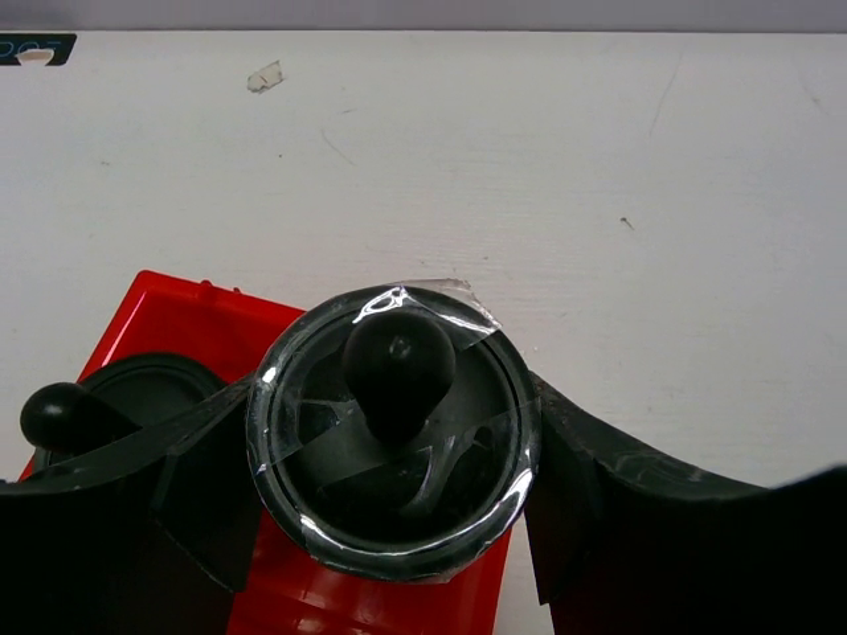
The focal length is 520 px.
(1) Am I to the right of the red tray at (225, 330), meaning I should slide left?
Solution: yep
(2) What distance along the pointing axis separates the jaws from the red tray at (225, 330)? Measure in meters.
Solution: 0.058 m
